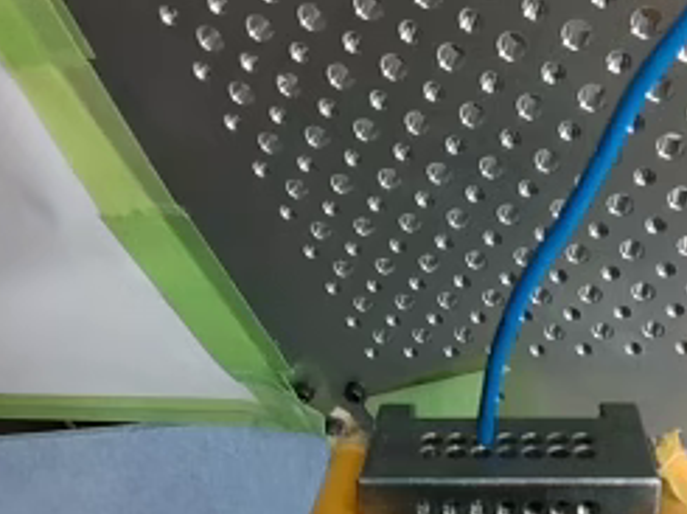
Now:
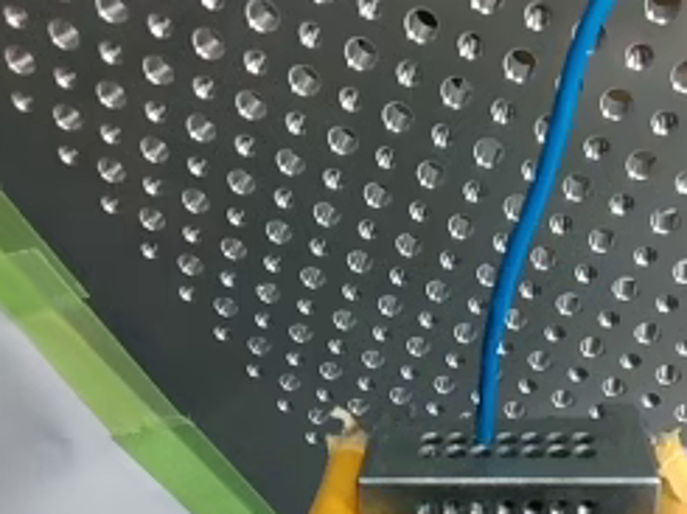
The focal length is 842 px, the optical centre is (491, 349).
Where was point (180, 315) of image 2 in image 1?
[192, 95]
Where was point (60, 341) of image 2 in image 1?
[57, 101]
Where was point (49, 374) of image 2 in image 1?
[41, 137]
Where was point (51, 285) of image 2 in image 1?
[56, 36]
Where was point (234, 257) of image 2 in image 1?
[260, 38]
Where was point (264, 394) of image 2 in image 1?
[268, 197]
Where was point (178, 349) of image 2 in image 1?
[183, 132]
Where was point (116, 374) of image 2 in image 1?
[113, 149]
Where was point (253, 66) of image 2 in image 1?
out of view
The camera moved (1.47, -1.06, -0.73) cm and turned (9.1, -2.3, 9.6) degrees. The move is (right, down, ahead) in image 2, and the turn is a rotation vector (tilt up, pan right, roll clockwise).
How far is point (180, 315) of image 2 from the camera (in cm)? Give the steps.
In image 1: (192, 95)
Lens distortion: small
Corrected for the turn = (192, 95) rotated by (-9.1, 2.3, -9.6) degrees = (212, 285)
Shift in x = 212 - 180 = 32 px
Pixels from centre = 212 - 491 = -279 px
Depth = (focal length * move right - pixels from centre * move ahead) / shift = (842 * 1.47 - (-279) * (-0.73)) / 32 = (1237.74 - 203.67) / 32 = 1034.07 / 32 = 32.3 cm
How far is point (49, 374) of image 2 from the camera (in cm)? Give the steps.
In image 1: (41, 137)
Lens distortion: small
Corrected for the turn = (41, 137) rotated by (-9.1, 2.3, -9.6) degrees = (75, 348)
Shift in x = 75 - 49 = 26 px
Pixels from centre = 75 - 491 = -416 px
Depth = (focal length * move right - pixels from centre * move ahead) / shift = (842 * 1.47 - (-416) * (-0.73)) / 26 = (1237.74 - 303.68) / 26 = 934.06 / 26 = 35.9 cm
